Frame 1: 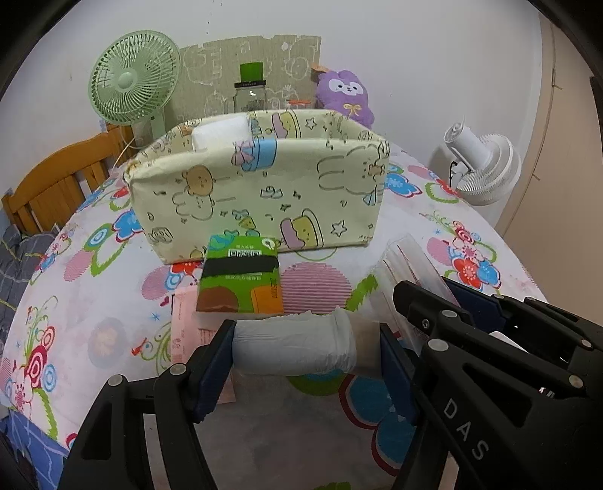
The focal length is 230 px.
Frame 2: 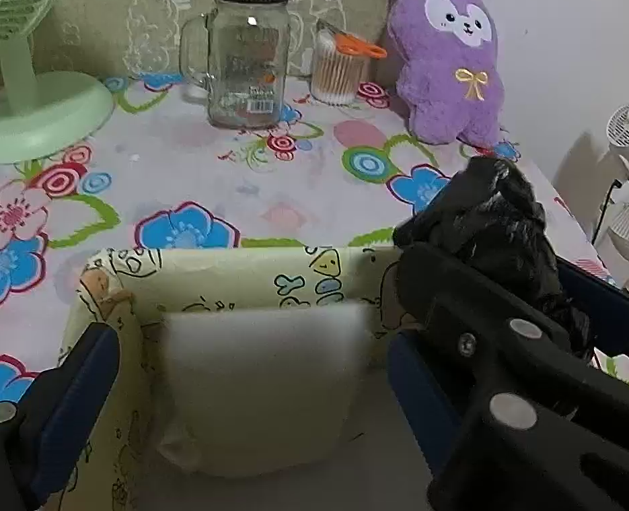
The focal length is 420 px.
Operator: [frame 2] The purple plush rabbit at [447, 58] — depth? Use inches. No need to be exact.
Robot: 15 inches
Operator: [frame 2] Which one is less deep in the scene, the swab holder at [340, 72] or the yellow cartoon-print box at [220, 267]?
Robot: the yellow cartoon-print box
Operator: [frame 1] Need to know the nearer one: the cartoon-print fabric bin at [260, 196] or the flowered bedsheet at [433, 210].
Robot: the cartoon-print fabric bin
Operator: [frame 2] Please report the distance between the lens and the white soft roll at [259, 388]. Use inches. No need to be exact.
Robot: 6 inches
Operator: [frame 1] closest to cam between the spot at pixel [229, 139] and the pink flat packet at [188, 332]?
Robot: the pink flat packet at [188, 332]
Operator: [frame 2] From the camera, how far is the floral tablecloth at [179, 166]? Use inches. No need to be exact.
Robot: 13 inches
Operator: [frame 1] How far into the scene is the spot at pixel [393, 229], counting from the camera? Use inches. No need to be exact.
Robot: 9 inches
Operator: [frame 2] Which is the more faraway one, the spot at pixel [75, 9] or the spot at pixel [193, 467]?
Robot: the spot at pixel [75, 9]
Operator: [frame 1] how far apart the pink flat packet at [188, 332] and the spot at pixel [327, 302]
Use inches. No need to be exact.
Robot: 4 inches
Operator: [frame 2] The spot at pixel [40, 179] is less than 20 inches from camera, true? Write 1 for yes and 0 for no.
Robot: 1
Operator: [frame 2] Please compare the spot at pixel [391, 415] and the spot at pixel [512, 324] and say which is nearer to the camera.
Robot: the spot at pixel [512, 324]
